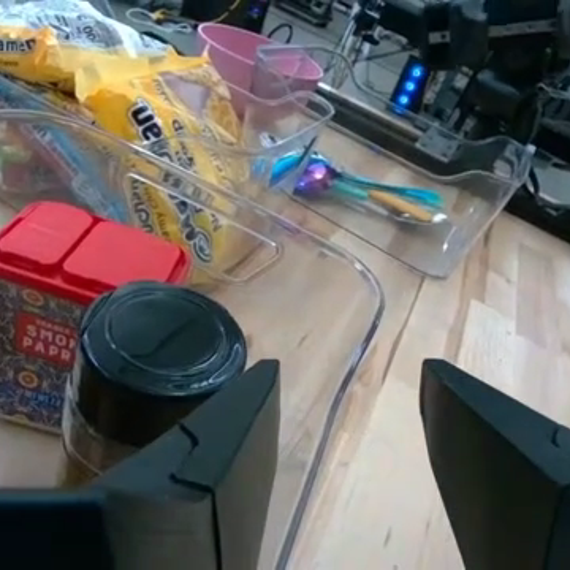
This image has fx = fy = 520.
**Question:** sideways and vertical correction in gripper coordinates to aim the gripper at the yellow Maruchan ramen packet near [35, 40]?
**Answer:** left: 6.2in, up: 3.5in

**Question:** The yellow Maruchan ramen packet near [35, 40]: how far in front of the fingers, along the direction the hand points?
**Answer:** 8.2in

